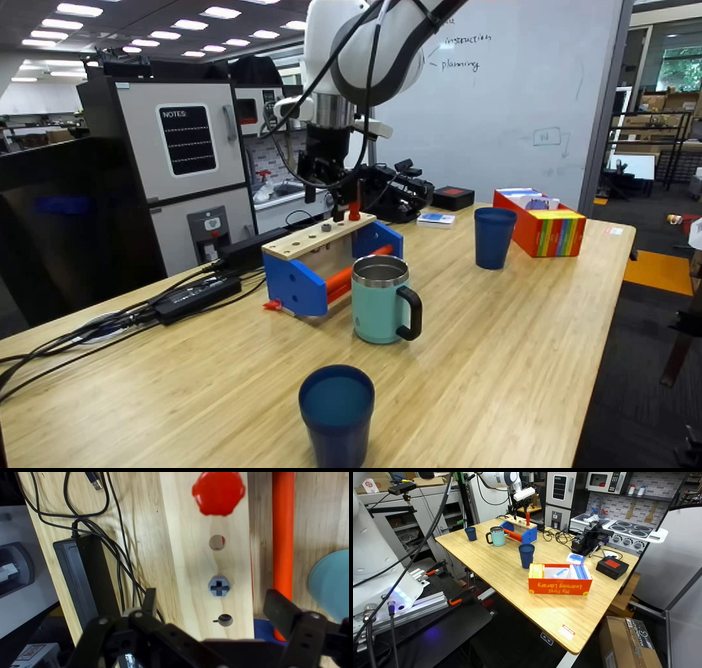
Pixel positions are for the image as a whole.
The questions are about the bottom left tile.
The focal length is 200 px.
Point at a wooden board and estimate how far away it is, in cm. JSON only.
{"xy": [193, 563], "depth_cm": 18.6}
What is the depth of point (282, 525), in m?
0.208
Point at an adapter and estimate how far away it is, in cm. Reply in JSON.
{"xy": [91, 578], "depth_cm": 29.8}
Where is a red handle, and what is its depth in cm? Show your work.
Location: (219, 493)
Endpoints: (192, 494), (244, 494)
Span in pixels = 244 − 192 = 52 px
Physical span ≈ 2.4 cm
Distance = focal length × physical span / span in pixels = 200 × 2.4 / 52 = 9.2 cm
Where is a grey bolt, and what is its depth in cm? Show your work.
Location: (219, 586)
Endpoints: (208, 586), (230, 586)
Span in pixels = 230 − 208 = 22 px
Physical span ≈ 1.9 cm
Distance = focal length × physical span / span in pixels = 200 × 1.9 / 22 = 17.3 cm
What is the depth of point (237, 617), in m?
0.196
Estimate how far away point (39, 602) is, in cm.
53.9
